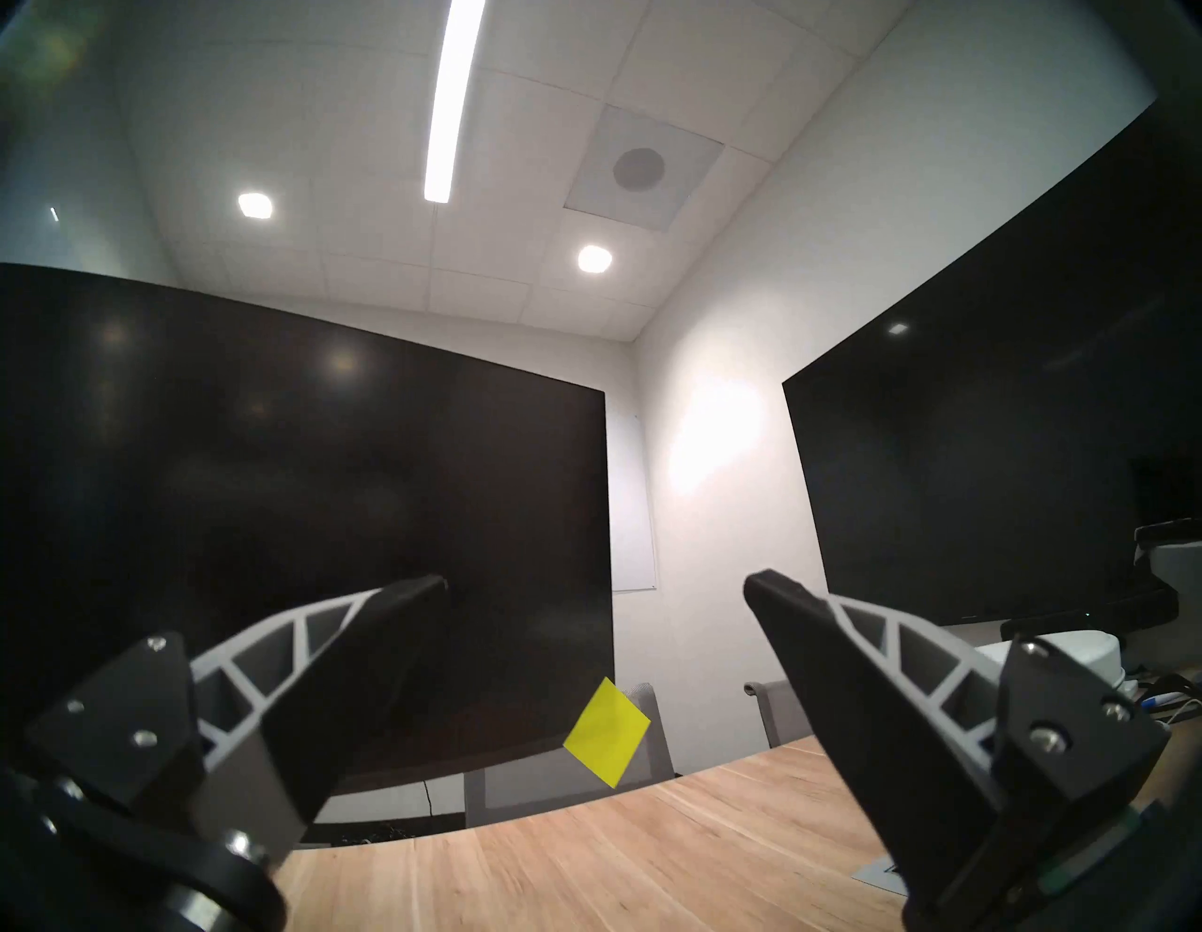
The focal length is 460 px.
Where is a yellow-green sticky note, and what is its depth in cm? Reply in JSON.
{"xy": [611, 726], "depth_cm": 43.1}
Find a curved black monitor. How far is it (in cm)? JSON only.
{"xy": [219, 464], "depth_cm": 27.7}
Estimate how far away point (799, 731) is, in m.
1.086
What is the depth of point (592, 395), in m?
0.507
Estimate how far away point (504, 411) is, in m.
0.431
